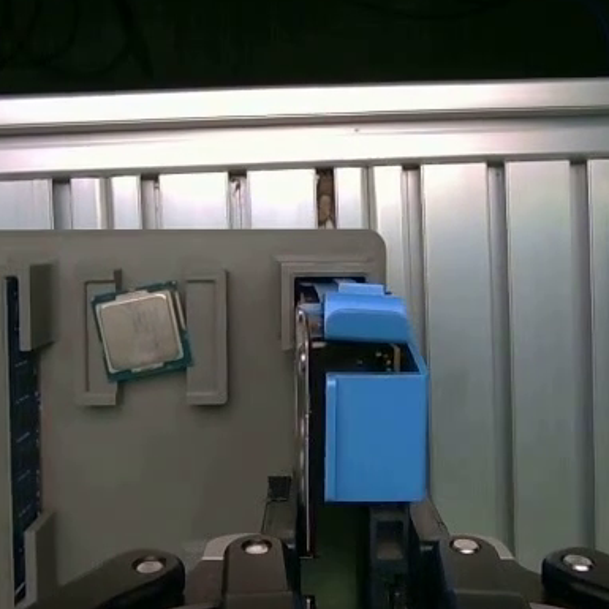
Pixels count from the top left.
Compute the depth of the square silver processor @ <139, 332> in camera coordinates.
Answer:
The square silver processor @ <139, 332> sits about 26.6 centimeters away.
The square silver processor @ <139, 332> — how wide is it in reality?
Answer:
It measures about 3.2 centimeters.
